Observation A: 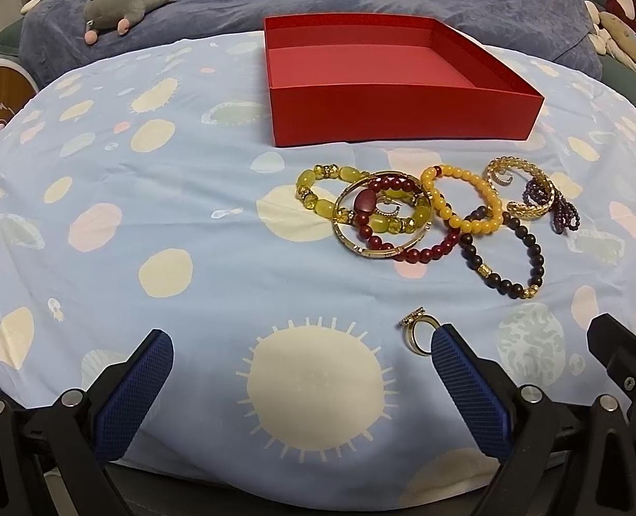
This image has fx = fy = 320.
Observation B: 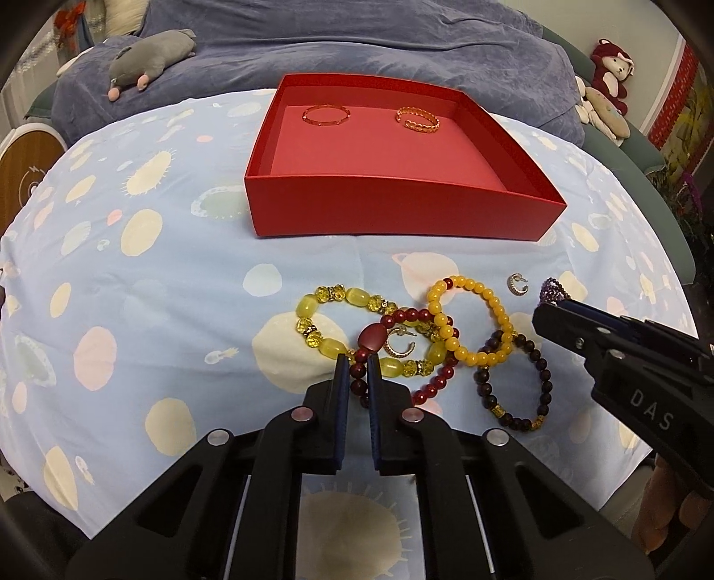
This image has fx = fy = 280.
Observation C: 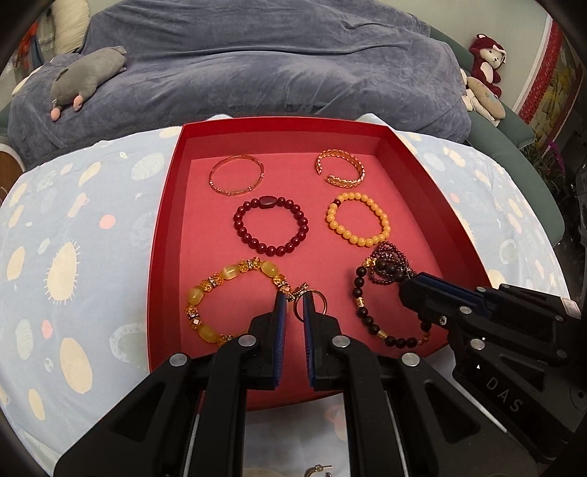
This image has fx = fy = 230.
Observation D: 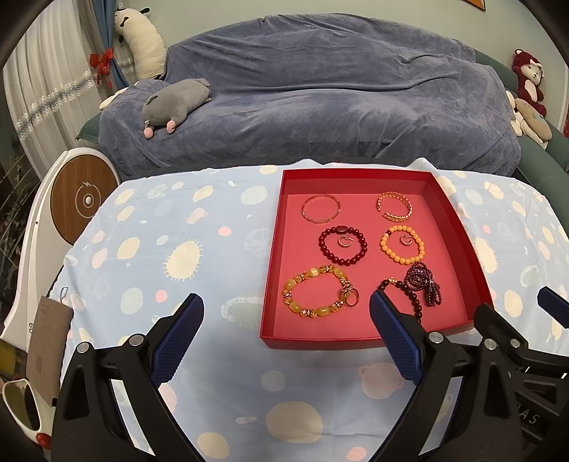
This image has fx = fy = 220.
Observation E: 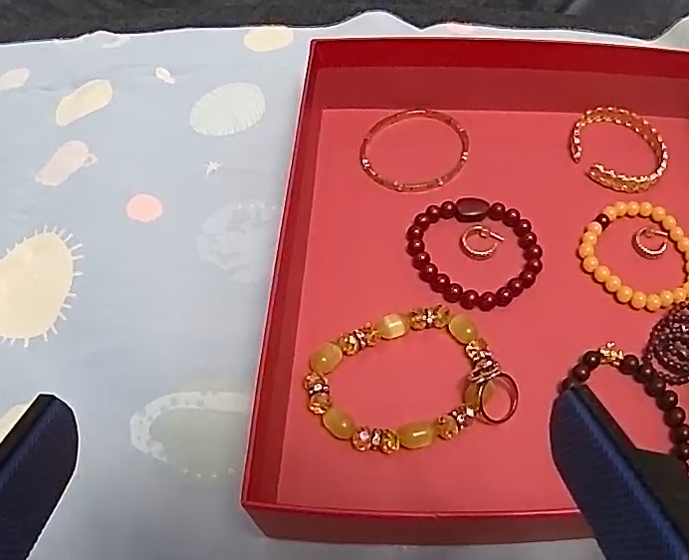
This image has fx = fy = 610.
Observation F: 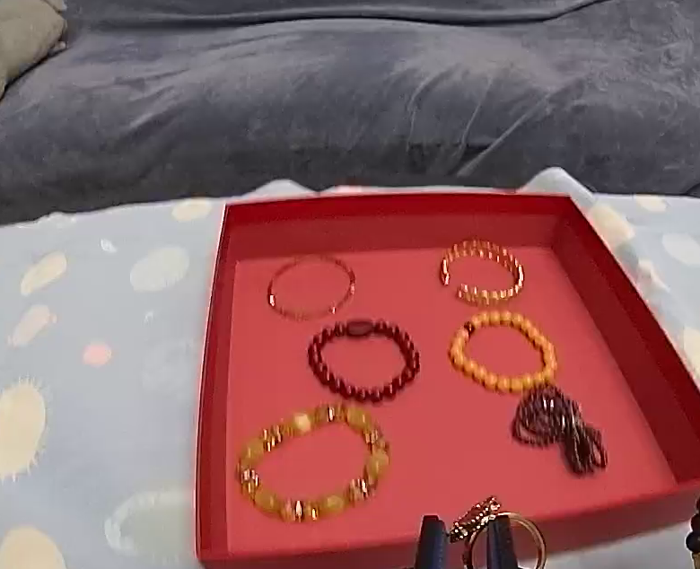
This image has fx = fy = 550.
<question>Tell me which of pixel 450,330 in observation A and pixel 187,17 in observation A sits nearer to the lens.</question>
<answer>Pixel 450,330 in observation A.</answer>
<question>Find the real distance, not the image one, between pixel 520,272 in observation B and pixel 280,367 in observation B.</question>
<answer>7.4in.</answer>
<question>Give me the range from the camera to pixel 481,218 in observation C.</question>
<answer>10.3in.</answer>
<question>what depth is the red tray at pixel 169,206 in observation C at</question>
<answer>5.8in.</answer>
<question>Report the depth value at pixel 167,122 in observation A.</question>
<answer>10.1in.</answer>
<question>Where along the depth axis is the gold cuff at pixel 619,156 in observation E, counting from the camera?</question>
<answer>12.3in.</answer>
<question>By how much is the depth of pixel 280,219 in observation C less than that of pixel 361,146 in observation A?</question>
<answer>1.2in.</answer>
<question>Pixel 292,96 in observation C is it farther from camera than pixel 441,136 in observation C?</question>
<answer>No.</answer>
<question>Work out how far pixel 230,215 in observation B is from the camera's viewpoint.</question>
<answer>7.2in.</answer>
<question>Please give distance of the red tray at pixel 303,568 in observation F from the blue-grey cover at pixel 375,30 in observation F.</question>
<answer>40.9in.</answer>
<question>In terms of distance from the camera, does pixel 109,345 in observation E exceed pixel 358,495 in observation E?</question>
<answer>Yes.</answer>
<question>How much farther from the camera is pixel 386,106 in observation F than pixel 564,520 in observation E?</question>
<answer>27.0in.</answer>
